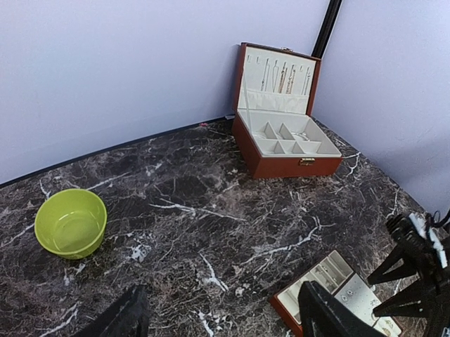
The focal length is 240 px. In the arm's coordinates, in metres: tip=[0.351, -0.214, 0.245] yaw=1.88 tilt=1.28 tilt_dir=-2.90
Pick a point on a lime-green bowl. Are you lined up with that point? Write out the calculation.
Lime-green bowl: pixel (71, 220)
Spot straight below the gripper: below the image
Gap right in the image ≈ -0.200 m
Gap up in the image ≈ 0.159 m
Image right, in the arm's axes = (cos(yaw), sin(yaw)) = (cos(1.88), sin(1.88)) = (-0.304, 0.953)
Image up, in the arm's axes = (-sin(yaw), cos(yaw)) = (-0.953, -0.304)
Move = gap right × image right + gap up × image up = -0.200 × (-0.304, 0.953) + 0.159 × (-0.953, -0.304) = (-0.091, -0.239) m
Goal = tip + move = (0.351, -0.214) + (-0.091, -0.239) = (0.260, -0.453) m
Length of the move = √((-0.091)² + (-0.239)²) = 0.256 m
Lined up (within 0.02 m)? 0.256 ≥ 0.02, so no
